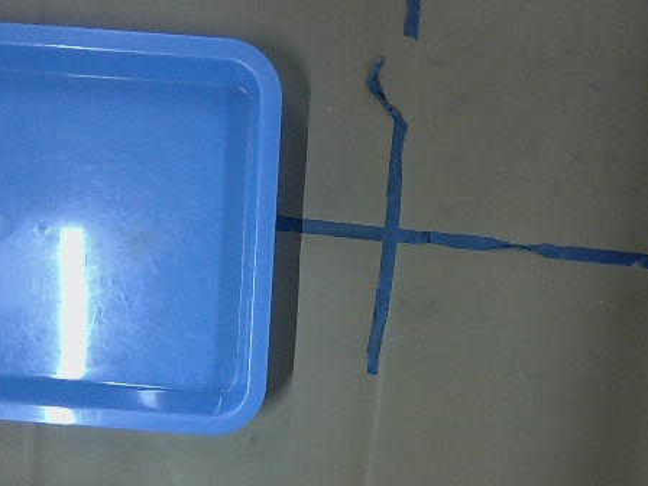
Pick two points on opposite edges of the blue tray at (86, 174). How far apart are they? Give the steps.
True span ≈ 26.2 cm
Edges: (66, 422), (90, 29)
Span in the image = sqrt((90 - 66)^2 + (422 - 29)^2) = 394 px
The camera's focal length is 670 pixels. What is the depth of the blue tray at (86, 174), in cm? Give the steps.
Depth = focal length * true span / span in the image = 670 * 26.2 / 394 = 44.6 cm
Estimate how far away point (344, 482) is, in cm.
49.7
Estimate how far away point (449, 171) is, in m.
0.467
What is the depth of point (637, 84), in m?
0.460
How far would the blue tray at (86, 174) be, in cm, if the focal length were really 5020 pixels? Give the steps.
Depth = focal length * true span / span in the image = 5020 * 26.2 / 394 = 333.8 cm
